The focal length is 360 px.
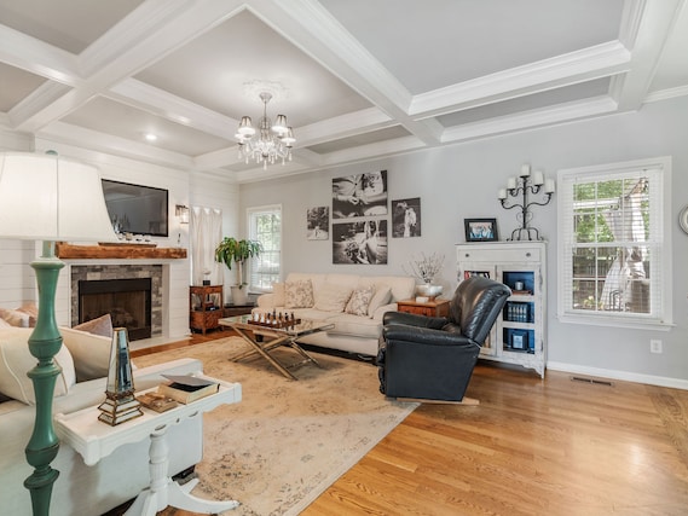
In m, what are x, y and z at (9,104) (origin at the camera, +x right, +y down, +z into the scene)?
(-3.58, -1.64, 3.81)

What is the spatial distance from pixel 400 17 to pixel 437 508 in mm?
2935

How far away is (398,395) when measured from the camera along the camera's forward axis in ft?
9.81

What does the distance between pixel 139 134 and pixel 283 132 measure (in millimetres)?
2564

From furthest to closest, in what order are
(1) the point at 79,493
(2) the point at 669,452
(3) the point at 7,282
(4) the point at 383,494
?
1. (3) the point at 7,282
2. (2) the point at 669,452
3. (4) the point at 383,494
4. (1) the point at 79,493

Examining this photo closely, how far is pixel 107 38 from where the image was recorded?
2.65m

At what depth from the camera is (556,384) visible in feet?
11.4

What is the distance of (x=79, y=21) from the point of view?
2.51 m

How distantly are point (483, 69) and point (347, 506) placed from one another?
337 cm

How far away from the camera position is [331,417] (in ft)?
9.01

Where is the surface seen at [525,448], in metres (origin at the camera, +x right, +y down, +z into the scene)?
(1.15, 1.22, 2.32)

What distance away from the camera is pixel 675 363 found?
11.2 feet

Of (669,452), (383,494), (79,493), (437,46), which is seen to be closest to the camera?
(79,493)

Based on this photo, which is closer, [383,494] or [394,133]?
[383,494]

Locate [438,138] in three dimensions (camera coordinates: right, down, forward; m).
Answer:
(1.16, -1.47, 4.47)

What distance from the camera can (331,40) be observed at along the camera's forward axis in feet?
8.19

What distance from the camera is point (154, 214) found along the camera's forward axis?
539 cm

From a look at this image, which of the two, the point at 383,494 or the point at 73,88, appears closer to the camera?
the point at 383,494

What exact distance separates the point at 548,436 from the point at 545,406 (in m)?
0.57

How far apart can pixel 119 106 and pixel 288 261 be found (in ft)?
10.7

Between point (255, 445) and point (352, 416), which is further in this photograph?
point (352, 416)

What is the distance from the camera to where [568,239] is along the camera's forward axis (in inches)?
154

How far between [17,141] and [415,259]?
16.6 feet
